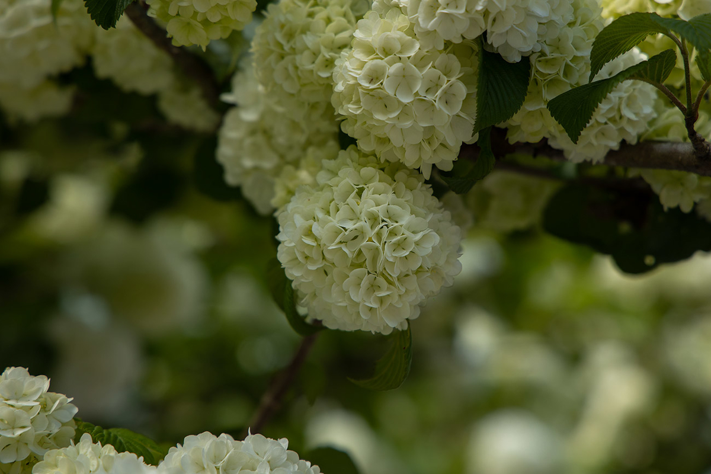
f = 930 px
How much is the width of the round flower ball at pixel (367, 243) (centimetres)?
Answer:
Around 7.7 cm.
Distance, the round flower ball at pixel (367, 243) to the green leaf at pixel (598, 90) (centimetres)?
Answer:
Around 11.6 cm.
